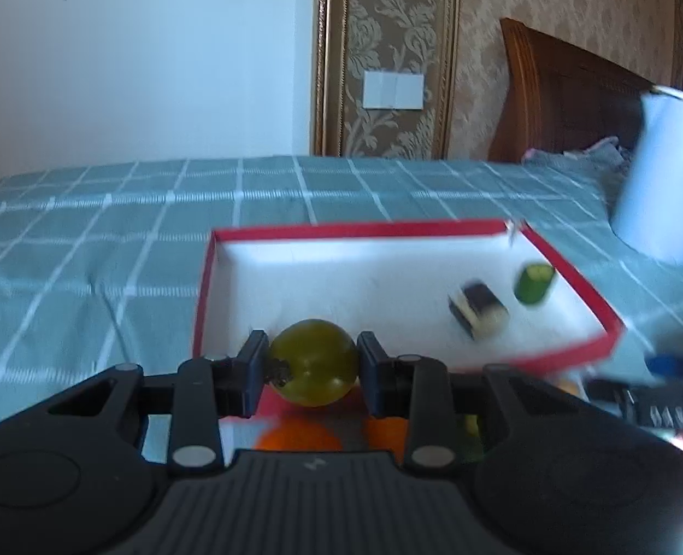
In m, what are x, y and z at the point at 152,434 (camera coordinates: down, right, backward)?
(0.093, -0.106, -0.204)

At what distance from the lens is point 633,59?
1.44m

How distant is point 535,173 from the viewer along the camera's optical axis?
0.72 m

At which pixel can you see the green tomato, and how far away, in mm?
[314, 362], 138 mm

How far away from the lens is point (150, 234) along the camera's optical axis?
0.40m

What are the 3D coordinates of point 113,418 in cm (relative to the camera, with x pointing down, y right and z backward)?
(2.9, -4.5, -6.9)

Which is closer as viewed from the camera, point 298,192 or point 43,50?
point 298,192

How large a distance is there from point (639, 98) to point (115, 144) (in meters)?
2.17

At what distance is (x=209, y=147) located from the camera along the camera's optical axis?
85.0 cm

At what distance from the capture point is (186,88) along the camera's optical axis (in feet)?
2.49

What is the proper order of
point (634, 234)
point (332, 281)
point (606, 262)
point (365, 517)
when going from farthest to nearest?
point (634, 234) → point (606, 262) → point (332, 281) → point (365, 517)

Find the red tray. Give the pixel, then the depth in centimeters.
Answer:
[566,278], 34.1 centimeters

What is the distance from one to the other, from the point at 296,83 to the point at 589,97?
1132 millimetres

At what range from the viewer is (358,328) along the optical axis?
30.3cm

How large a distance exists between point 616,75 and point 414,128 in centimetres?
117.4

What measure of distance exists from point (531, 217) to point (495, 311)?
0.30m

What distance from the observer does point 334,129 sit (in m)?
0.87

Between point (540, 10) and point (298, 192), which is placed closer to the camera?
point (298, 192)

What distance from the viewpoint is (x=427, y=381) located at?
3.69 inches
